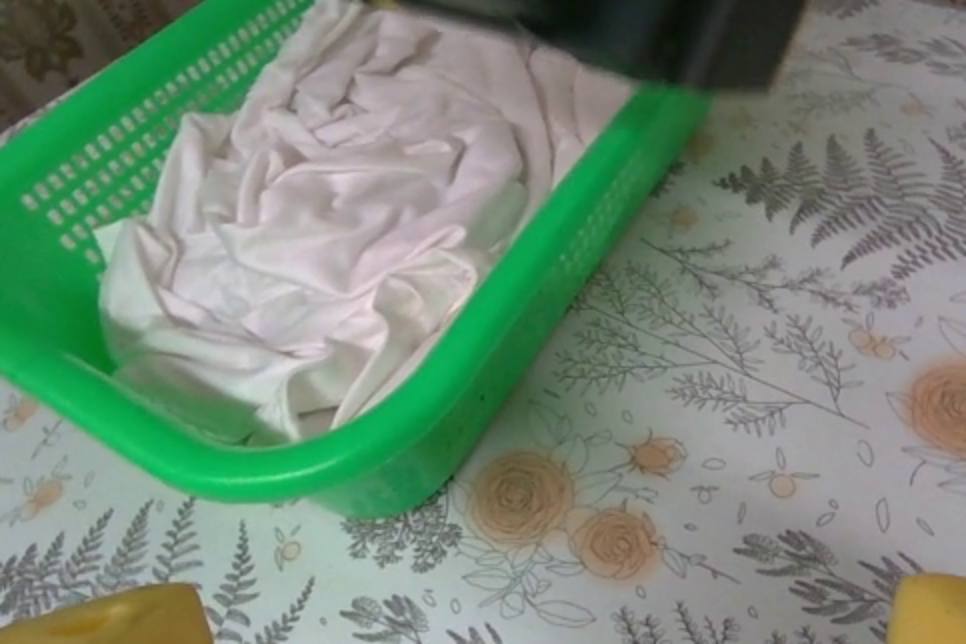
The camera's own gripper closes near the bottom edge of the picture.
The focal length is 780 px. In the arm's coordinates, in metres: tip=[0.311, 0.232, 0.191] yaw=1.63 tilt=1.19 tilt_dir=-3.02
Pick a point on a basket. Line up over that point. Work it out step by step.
Basket: at (365, 463)
Spot straight below the gripper: below the picture
Error right in the picture ≈ -0.062 m
Error up in the picture ≈ 0.078 m
Picture right, in the arm's axes = (cos(yaw), sin(yaw)) = (cos(1.63), sin(1.63)) = (-0.059, 0.998)
Picture up, in the arm's axes = (-sin(yaw), cos(yaw)) = (-0.998, -0.059)
Move = error right · picture right + error up · picture up = -0.062 · (-0.059, 0.998) + 0.078 · (-0.998, -0.059) = (-0.074, -0.066) m
Target = tip + move = (0.311, 0.232) + (-0.074, -0.066) = (0.237, 0.166) m
Distance to move = √((-0.074)² + (-0.066)²) = 0.099 m
Lined up to begin with (within 0.02 m)? 0.099 ≥ 0.02, so no
